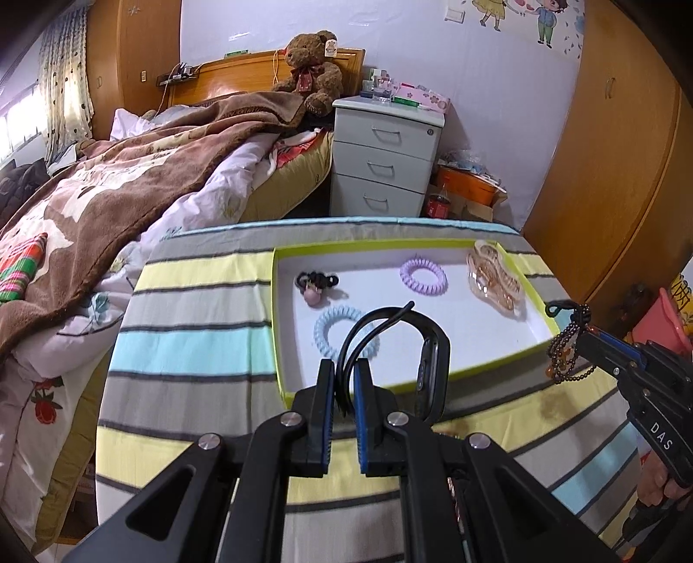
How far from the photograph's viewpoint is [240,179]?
1.823ft

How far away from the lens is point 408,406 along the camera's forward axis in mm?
192

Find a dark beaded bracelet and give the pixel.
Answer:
(568,351)

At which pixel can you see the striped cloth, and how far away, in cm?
(195, 347), 20.8 cm

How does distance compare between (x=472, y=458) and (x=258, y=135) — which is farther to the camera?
(x=258, y=135)

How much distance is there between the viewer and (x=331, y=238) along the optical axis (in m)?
0.320

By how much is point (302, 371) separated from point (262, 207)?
2.071ft

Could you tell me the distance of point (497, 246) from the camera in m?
0.299

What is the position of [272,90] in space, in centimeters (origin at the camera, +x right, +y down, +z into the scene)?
(-30.4, -90.3, 86.8)

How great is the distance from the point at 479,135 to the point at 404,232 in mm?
1160

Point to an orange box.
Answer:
(468, 184)

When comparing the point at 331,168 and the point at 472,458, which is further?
the point at 331,168

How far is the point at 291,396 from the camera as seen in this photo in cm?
15.8

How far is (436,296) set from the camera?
10.61 inches

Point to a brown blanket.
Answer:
(108, 195)

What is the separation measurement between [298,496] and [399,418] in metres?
0.123

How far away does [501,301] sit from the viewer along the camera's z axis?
0.253 metres

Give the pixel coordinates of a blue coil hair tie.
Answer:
[326, 323]

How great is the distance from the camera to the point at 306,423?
7.9cm

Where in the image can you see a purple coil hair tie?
[423,274]

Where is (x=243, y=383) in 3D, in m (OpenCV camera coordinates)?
(-0.078, 0.067, 0.193)

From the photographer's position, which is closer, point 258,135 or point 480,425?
point 480,425

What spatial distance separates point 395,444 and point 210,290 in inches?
9.54
